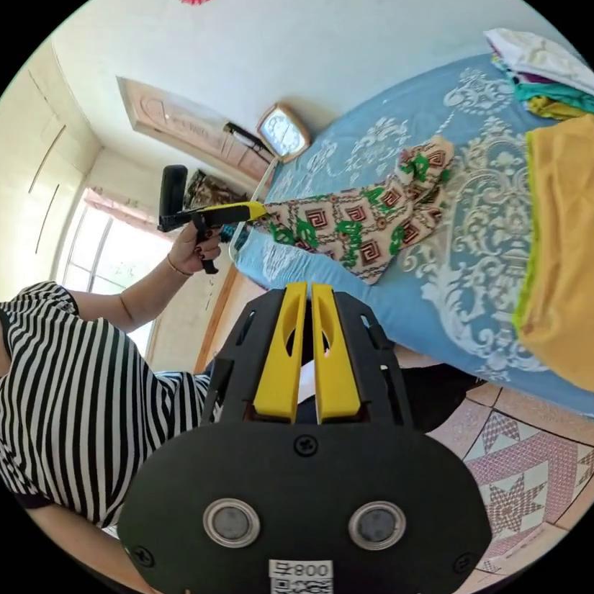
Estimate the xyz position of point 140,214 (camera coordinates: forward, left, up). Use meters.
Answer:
(2.243, 2.255, 1.146)

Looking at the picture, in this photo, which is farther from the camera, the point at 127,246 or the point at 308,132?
the point at 127,246

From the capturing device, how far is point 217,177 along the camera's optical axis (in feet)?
6.613

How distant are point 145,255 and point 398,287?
3459 millimetres

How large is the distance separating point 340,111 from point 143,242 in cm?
313.4

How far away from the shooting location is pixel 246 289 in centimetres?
277.6

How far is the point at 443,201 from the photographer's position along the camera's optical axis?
0.861ft

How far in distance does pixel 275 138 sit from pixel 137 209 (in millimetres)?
2447

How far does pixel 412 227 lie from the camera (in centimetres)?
29.0

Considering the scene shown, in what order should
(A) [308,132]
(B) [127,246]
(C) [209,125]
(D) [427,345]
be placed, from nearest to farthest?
(D) [427,345]
(A) [308,132]
(C) [209,125]
(B) [127,246]

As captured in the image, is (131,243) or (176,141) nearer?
(176,141)

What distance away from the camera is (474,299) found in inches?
7.54

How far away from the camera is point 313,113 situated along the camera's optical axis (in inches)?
31.52

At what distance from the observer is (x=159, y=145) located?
155.9 cm

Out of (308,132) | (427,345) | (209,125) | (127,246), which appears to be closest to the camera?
(427,345)

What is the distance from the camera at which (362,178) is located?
47.3 centimetres

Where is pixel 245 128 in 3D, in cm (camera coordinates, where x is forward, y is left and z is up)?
(108.5, 37.5, 116.5)

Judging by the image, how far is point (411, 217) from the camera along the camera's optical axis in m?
0.290

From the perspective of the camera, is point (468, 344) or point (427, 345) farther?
point (427, 345)

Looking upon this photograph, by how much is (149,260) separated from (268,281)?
9.647 ft

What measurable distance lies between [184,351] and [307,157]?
129.68 inches

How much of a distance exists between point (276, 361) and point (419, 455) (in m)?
0.058

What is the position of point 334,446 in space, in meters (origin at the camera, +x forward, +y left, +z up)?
(0.045, -0.010, -0.040)
